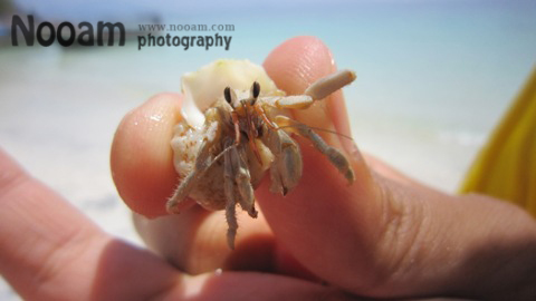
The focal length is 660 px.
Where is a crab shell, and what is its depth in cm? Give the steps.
Position in the image: (206, 127)
Edges: (202, 205), (228, 60)
Span in the image = √((228 - 202)² + (205 - 60)²) = 147 px
Real span ≈ 2.5 cm
Depth = focal length · real span / span in the image = 660 · 2.5 / 147 = 11.2 cm
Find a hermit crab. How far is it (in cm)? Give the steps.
Position in the image: (242, 136)
Edges: (166, 205), (352, 71)
Span in the image = √((352 - 166)² + (205 - 71)²) = 229 px
Real span ≈ 3.6 cm
Depth = focal length · real span / span in the image = 660 · 3.6 / 229 = 10.4 cm
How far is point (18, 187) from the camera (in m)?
0.14
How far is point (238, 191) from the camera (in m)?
0.10
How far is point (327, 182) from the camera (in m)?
0.11
